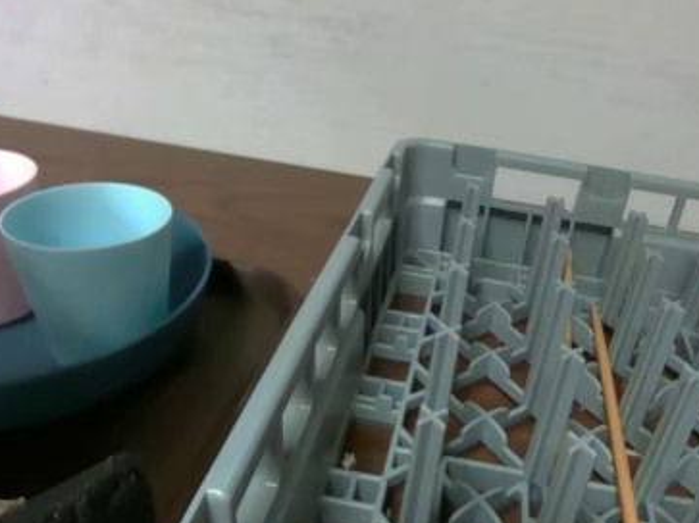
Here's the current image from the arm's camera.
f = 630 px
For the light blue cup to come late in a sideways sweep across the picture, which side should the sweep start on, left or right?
right
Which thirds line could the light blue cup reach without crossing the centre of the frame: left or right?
left
